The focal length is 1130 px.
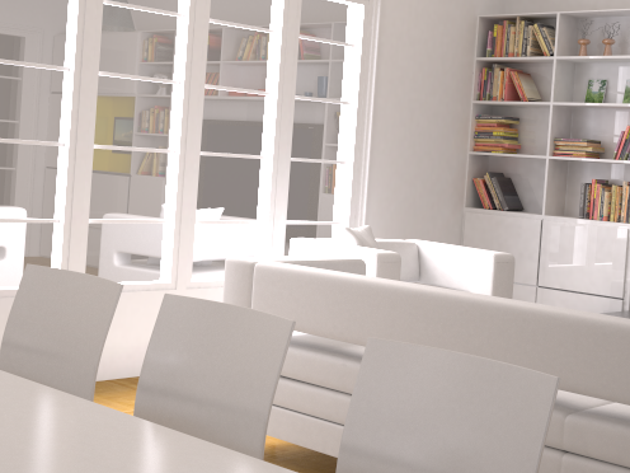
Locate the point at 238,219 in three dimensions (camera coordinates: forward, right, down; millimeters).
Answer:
(7003, -479, -107)

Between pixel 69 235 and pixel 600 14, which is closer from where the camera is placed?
pixel 69 235

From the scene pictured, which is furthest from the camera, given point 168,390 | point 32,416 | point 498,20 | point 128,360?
point 498,20

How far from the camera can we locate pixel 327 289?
4.64 meters

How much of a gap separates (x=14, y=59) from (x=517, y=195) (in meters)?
4.41

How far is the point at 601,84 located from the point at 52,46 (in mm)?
4255

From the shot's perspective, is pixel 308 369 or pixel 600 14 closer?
pixel 308 369

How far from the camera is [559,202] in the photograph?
8.47 metres

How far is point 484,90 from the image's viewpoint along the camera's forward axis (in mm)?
8703

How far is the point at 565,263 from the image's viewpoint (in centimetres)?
821

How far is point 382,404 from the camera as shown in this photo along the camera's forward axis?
255cm

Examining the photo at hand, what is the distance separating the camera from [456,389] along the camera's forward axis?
8.10 feet

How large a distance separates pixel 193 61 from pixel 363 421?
4288 millimetres

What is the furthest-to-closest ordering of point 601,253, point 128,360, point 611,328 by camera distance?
point 601,253, point 128,360, point 611,328

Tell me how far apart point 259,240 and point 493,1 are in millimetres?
3008

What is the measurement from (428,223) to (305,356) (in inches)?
152

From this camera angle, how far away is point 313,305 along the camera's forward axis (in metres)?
4.69

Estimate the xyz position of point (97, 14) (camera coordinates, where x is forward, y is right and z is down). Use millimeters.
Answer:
(5956, -1174, -1198)

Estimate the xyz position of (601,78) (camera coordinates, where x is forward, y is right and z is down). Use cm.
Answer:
(834, 205, -115)

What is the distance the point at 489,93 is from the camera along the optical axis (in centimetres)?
870

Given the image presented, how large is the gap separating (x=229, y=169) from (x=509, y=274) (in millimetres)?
1776

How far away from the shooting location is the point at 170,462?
2180mm

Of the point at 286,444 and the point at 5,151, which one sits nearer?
the point at 286,444
